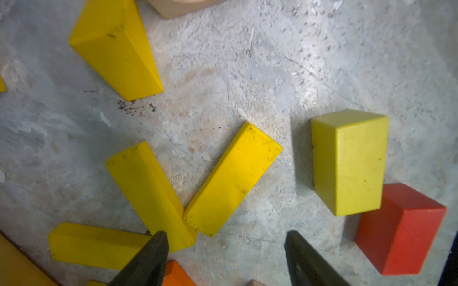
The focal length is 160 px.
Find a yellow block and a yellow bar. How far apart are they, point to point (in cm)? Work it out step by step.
Yellow block: at (252, 152), depth ≈ 11.3 cm
Yellow bar: at (137, 173), depth ≈ 11.7 cm
Gap across the image ≈ 8.4 cm
Depth gap = 11.7 - 11.3 = 0.4 cm
Total distance = sqrt(gap across the image^2 + depth gap^2) = sqrt(8.4^2 + 0.4^2) = 8.4 cm
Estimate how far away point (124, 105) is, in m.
0.118
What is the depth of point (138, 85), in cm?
10.2
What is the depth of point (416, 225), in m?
0.113
